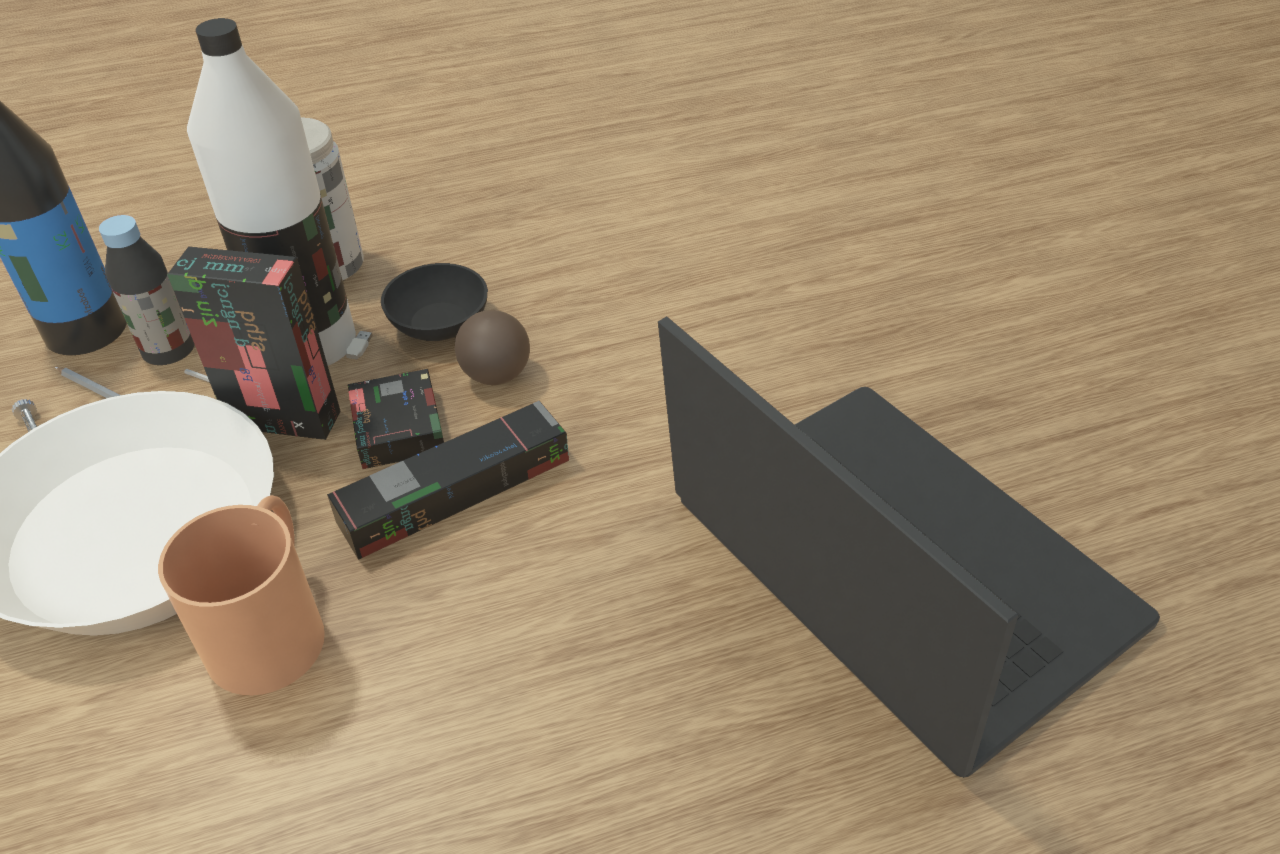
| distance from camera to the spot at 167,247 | 1.179 metres. |
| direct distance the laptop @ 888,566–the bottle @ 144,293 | 0.693 metres. |
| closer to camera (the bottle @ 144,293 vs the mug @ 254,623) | The mug. |
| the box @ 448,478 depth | 0.896 metres. |
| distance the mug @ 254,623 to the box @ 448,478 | 0.201 metres. |
